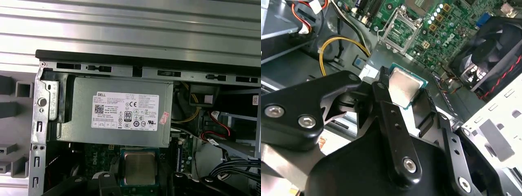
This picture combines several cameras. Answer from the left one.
**Question:** In the real world, how wide is the grey power-supply box near (x=118, y=110) (centimeters)?
**Answer:** 7.7 centimetres

**Question:** Determine the length of the grey power-supply box near (x=118, y=110). I need it in centimeters.
**Answer:** 11.4 centimetres

**Question:** So how far away from us is the cpu near (x=139, y=168) in this picture (centimeters)?
**Answer:** 15.1 centimetres

**Question:** depth of the grey power-supply box near (x=118, y=110)
I need it in centimeters.
**Answer:** 19.0 centimetres

